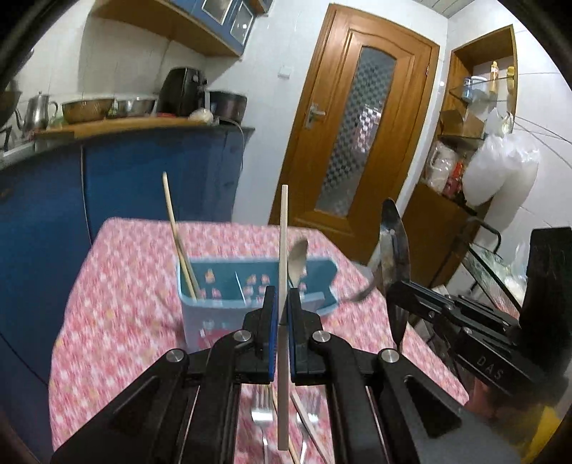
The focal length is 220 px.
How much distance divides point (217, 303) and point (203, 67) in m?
1.781

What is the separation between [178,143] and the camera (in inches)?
27.12

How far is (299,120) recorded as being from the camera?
1323 millimetres

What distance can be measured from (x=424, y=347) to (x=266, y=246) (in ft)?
1.291

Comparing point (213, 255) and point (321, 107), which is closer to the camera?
point (213, 255)

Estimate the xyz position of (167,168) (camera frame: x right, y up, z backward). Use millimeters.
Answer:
(-426, 254, -689)

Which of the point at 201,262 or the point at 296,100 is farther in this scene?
the point at 296,100

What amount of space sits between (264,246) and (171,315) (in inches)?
10.36

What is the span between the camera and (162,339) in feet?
0.748

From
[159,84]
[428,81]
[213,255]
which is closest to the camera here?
[213,255]

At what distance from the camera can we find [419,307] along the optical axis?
131 millimetres

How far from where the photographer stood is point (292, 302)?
108 millimetres

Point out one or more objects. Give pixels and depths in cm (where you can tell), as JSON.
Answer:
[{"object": "pink patterned tablecloth", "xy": [118, 285], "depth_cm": 26.4}, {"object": "pale chopstick", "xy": [284, 228]}, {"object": "light blue utensil holder", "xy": [222, 310], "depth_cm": 18.5}]

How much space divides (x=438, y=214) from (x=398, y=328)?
115.8 centimetres

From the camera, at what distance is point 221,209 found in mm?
1424

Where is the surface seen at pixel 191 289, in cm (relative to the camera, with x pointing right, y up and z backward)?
(-9.7, -5.3, -20.8)

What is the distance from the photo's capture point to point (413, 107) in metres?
1.144

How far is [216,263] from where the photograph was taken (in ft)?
0.759
